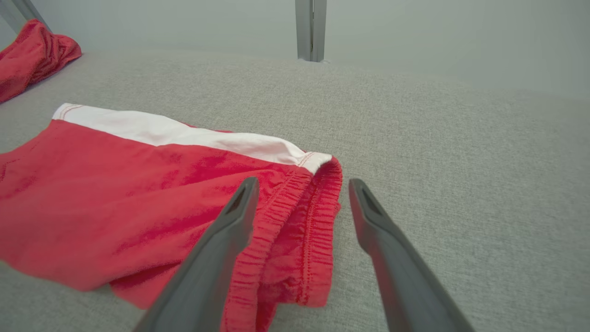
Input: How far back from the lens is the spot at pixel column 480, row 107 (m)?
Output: The depth is 0.261 meters.
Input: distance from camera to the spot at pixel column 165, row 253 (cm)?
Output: Estimated at 13.4 centimeters.
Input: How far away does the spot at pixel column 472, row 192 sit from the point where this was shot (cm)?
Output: Somewhere near 18.2 centimeters.
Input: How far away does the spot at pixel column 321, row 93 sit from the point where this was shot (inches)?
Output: Around 11.1 inches.
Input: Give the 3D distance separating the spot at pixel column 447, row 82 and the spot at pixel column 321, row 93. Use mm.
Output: Just about 177 millimeters.
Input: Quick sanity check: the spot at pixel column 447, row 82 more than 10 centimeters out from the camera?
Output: yep
